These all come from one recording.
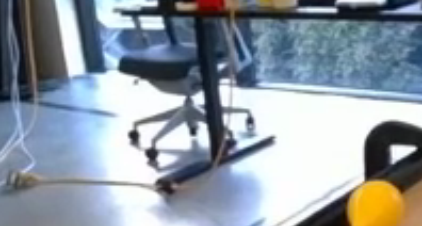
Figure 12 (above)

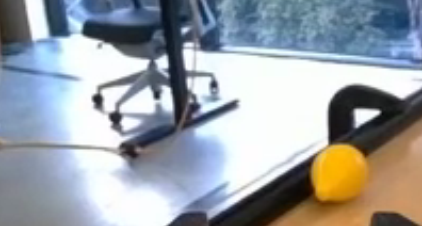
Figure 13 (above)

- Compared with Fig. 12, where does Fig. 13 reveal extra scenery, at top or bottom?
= bottom
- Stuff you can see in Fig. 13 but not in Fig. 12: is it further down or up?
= down
